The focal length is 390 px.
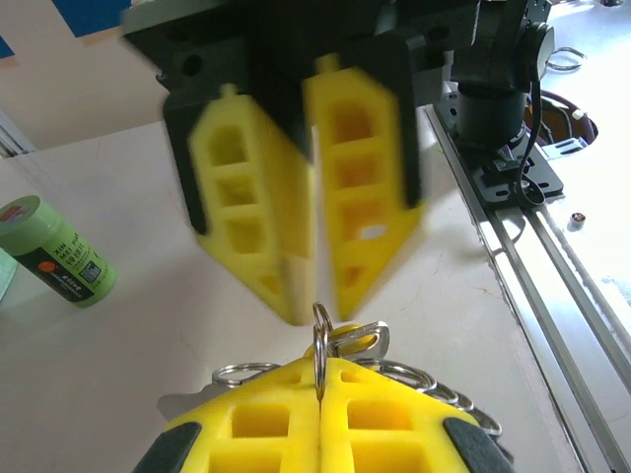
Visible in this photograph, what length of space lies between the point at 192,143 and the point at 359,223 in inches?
1.89

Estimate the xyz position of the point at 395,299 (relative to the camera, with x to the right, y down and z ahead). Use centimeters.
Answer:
(6.3, 5.0, 30.8)

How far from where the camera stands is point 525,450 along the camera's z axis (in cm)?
22.1

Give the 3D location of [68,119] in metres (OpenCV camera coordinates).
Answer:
(-0.459, -0.216, 0.712)

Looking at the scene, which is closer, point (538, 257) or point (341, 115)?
point (341, 115)

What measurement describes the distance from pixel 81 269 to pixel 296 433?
1.199 ft

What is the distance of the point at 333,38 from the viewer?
0.09 meters

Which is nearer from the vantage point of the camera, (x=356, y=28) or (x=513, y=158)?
(x=356, y=28)

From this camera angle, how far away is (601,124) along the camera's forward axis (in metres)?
0.39

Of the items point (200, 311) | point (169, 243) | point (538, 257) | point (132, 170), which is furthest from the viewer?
point (132, 170)

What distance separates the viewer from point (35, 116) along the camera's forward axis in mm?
707

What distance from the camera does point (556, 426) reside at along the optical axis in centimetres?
22.6

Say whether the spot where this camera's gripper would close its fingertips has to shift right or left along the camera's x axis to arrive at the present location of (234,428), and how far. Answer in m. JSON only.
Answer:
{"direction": "left", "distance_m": 0.016}

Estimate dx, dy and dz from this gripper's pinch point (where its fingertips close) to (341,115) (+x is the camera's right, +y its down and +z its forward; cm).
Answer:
(0.5, -6.4, 0.1)

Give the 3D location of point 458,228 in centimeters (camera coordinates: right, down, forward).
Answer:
(12.6, -0.7, 34.0)

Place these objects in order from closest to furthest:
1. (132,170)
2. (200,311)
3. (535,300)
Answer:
(535,300)
(200,311)
(132,170)

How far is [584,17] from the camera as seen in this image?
53.3 centimetres

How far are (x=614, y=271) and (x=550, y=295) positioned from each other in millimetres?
51

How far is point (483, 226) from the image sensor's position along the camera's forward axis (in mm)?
336

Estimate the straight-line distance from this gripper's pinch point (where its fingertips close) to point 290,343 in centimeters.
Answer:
21.6

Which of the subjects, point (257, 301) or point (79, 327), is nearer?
point (257, 301)

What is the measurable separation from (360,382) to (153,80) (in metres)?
0.72

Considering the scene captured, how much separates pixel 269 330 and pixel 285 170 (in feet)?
0.74

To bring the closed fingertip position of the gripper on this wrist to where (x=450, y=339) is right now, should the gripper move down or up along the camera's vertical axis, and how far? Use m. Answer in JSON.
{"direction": "down", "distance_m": 0.039}

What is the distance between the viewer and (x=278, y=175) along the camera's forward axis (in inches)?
4.19

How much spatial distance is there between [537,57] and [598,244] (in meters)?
0.15

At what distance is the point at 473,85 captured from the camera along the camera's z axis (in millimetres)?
335
